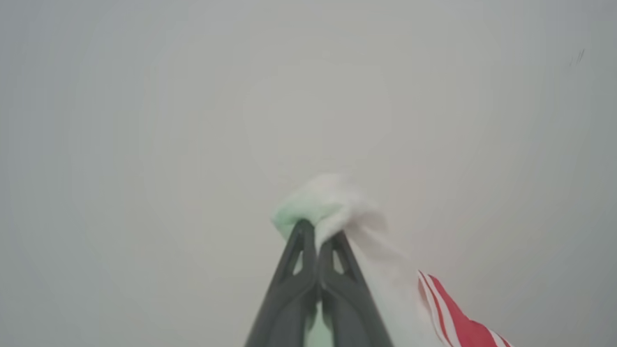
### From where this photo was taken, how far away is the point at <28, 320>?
12.1 inches

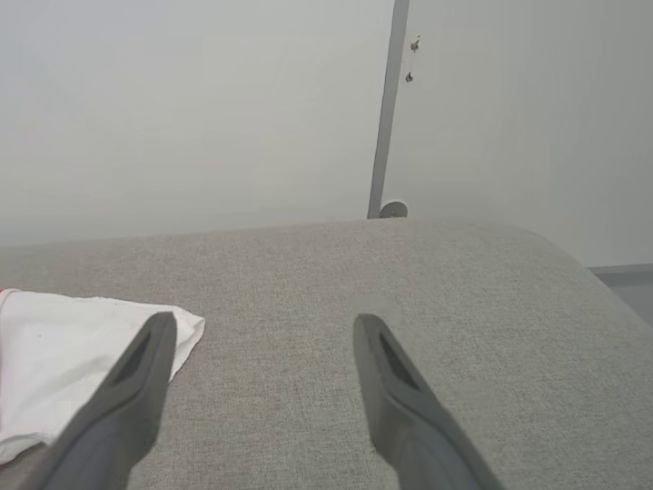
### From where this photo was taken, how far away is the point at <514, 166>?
27.9 inches

